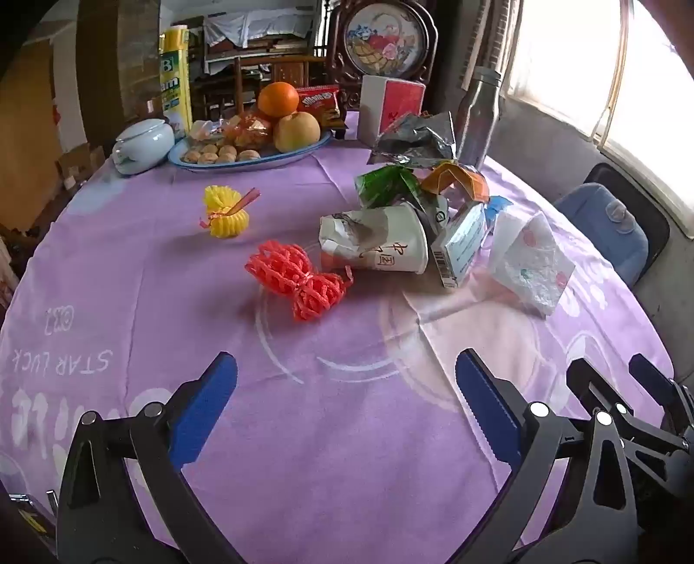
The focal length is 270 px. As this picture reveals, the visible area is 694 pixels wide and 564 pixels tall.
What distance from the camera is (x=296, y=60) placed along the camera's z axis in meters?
0.961

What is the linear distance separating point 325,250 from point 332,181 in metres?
0.182

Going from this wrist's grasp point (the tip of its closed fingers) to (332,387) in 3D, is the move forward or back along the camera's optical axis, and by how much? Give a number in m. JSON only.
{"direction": "forward", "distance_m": 0.033}

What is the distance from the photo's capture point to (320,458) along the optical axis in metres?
0.130

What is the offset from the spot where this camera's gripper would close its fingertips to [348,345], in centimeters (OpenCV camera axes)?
(0.1, 1.3, 5.6)

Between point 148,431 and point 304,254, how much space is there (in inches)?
6.25

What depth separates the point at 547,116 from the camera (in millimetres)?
806

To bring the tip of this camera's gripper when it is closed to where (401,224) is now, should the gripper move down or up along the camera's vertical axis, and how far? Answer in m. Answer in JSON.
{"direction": "up", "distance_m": 0.080}

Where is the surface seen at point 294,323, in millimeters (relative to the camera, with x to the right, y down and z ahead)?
(-40, 33, 194)

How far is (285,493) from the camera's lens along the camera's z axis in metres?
0.112

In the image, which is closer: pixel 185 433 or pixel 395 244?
pixel 185 433

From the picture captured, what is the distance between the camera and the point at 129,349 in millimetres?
155

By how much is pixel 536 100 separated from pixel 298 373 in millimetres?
1494

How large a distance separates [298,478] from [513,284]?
9.43 inches

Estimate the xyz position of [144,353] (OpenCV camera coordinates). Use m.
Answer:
(-0.158, 0.058, 0.157)

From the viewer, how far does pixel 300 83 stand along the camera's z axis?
1.065m

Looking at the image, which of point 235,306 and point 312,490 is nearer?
point 312,490

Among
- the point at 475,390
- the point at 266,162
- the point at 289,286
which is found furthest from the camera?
the point at 266,162

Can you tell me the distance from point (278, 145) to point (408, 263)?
12.71 inches

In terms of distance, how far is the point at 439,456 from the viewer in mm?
134

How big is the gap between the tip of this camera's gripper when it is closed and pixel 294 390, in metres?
0.058

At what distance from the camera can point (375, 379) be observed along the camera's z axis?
6.68 inches

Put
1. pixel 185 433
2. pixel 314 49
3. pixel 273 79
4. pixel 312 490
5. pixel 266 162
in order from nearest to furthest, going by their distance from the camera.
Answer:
1. pixel 185 433
2. pixel 312 490
3. pixel 266 162
4. pixel 273 79
5. pixel 314 49

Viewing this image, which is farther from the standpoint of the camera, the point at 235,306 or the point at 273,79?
the point at 273,79

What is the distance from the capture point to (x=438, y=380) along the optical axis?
0.562 ft

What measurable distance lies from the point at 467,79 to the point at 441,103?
542 millimetres

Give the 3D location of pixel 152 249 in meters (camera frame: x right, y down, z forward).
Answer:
(-0.212, -0.031, 0.233)
